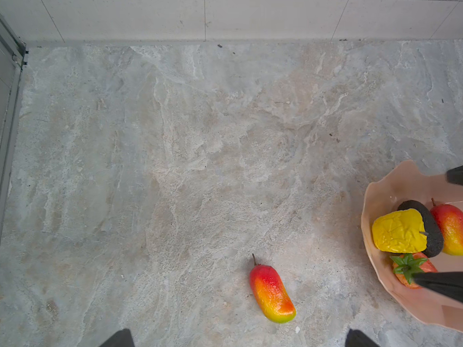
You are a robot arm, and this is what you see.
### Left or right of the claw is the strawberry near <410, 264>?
Right

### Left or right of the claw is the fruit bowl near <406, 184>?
Right

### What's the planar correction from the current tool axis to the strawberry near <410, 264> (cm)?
26.6 cm right; 14.7 cm down

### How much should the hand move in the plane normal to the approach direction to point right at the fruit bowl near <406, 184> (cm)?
30.4 cm right; 6.5 cm down

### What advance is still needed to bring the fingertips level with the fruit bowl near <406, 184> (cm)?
32.1 cm

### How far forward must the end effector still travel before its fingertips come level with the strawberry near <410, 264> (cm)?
21.3 cm

